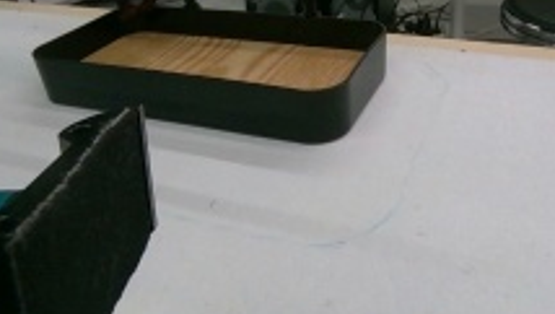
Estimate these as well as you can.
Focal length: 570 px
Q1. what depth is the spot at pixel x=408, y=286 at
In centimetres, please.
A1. 19.7

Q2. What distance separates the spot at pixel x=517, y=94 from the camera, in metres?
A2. 0.302

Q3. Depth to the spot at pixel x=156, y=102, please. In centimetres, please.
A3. 30.9

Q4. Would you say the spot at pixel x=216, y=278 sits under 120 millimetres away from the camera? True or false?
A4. false

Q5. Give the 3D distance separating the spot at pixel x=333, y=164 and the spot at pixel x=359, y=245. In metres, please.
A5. 0.056

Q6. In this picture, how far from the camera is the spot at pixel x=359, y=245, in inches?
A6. 8.5

